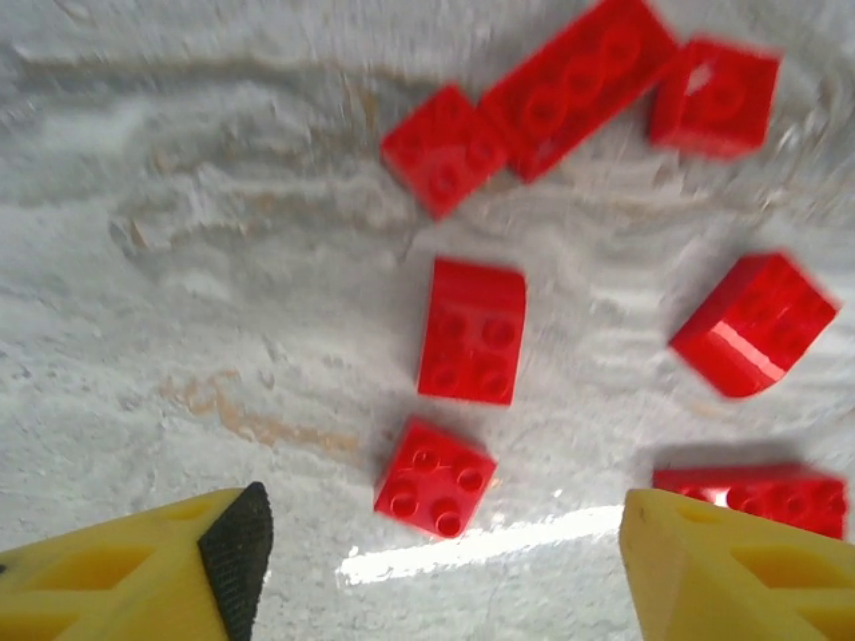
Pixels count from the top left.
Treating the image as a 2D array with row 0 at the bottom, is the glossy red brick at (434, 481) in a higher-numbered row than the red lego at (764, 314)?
No.

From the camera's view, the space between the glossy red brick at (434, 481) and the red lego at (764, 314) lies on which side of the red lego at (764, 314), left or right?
Left.

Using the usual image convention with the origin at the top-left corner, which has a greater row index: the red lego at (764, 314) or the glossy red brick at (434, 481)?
The glossy red brick.

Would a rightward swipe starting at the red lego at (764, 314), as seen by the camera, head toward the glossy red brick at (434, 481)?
No.

